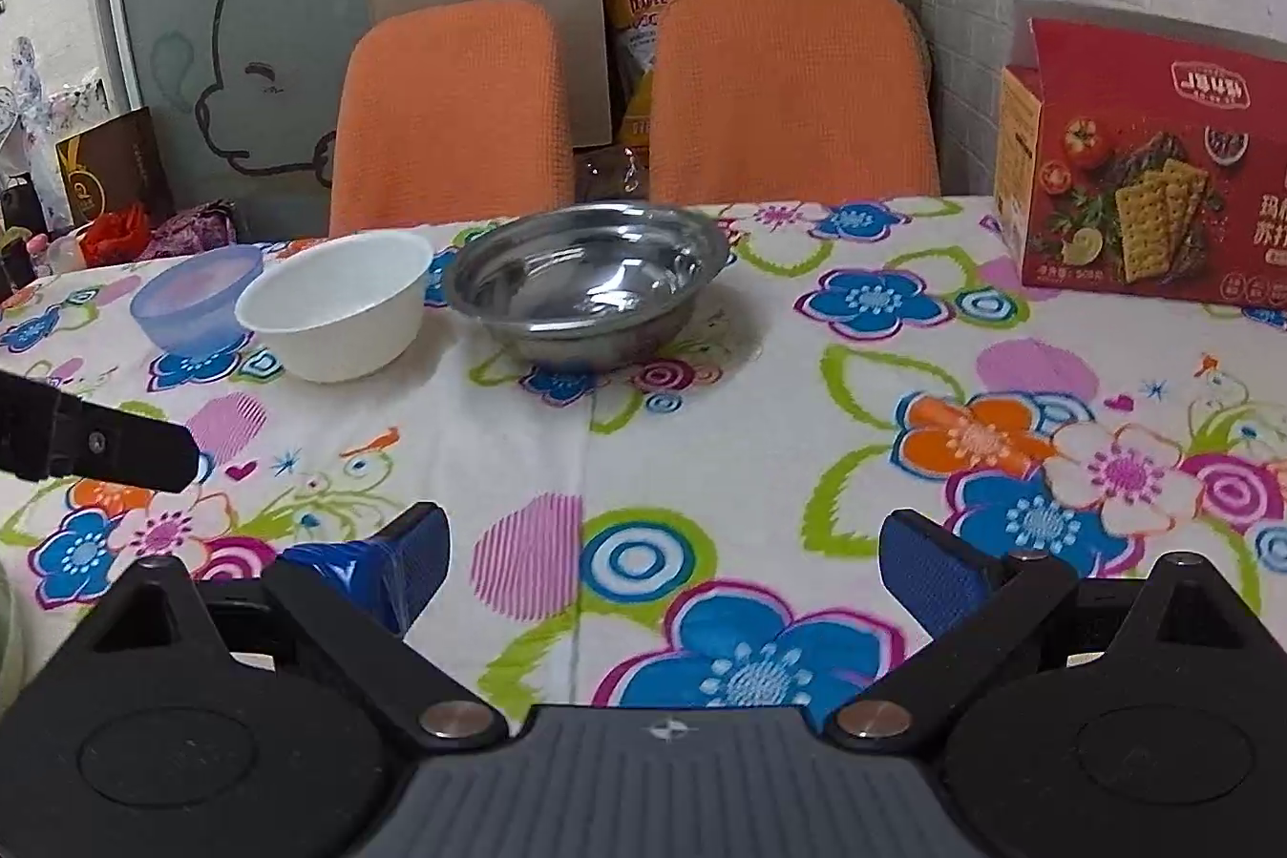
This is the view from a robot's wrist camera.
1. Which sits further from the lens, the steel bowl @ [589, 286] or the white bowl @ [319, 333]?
the steel bowl
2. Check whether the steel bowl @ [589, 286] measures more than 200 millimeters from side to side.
no
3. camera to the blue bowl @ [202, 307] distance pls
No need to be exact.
369 millimeters
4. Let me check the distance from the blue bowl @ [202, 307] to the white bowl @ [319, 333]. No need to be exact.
125 millimeters
